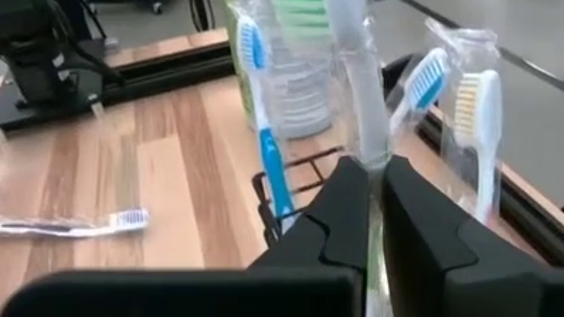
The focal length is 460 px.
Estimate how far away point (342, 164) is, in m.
0.098
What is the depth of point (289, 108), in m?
0.453
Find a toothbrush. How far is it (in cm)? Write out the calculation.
Position in the image: (478, 101)
Opposite edges: (459, 146), (498, 146)
Size in the image = 498 - 459 = 39 px
True size ≈ 1.5 cm
Depth = focal length * true size / size in the image = 460 * 1.5 / 39 = 17.7 cm
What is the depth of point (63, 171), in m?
0.455
